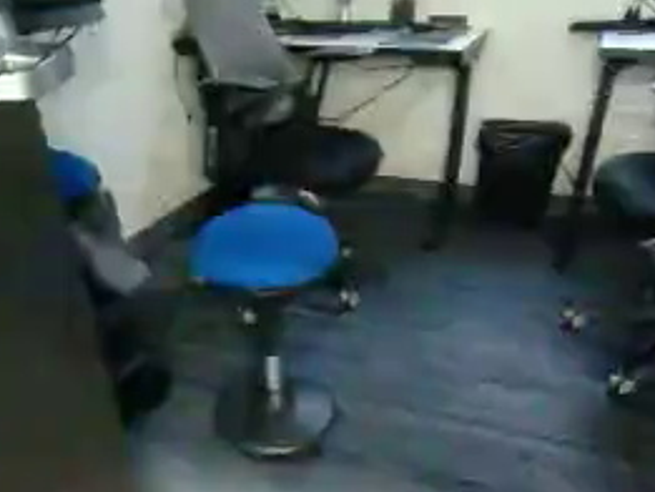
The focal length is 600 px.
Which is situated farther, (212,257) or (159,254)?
(159,254)

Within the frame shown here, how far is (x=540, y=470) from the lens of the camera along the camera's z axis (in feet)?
4.681

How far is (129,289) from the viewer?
2.272m

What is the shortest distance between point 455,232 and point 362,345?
1037 mm

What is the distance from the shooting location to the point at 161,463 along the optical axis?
57.04 inches

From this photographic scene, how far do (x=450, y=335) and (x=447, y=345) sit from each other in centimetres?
6.4

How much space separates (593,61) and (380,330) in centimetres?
152.2

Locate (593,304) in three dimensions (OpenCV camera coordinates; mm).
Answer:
(950, 219, 2190)

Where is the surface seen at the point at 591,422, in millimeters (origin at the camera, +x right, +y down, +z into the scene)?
(723, 482, 1596)

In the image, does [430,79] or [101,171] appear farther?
[430,79]

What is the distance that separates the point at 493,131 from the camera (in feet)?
9.149

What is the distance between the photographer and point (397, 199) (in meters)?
3.201

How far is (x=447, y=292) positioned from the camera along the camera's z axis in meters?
2.291

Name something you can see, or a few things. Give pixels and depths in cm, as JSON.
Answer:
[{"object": "blue stool", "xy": [264, 244], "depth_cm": 132.1}]

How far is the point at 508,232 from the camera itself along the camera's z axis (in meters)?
2.807

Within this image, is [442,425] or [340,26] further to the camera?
[340,26]

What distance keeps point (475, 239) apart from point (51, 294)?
2.280 meters

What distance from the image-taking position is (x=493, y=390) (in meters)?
1.730
